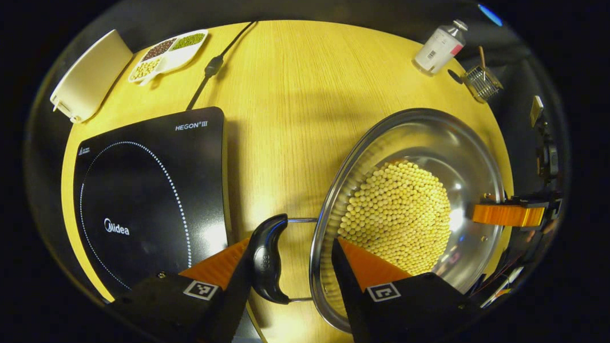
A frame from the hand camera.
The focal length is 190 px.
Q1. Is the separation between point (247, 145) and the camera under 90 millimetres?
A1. No

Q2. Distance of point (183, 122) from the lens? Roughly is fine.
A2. Roughly 136 millimetres.

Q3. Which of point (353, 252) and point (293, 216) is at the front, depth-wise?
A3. That would be point (353, 252).

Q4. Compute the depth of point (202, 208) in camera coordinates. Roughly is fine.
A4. 124 millimetres or so.

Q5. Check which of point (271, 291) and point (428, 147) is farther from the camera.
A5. Point (428, 147) sits farther back.

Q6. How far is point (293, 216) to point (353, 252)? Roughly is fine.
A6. approx 80 millimetres

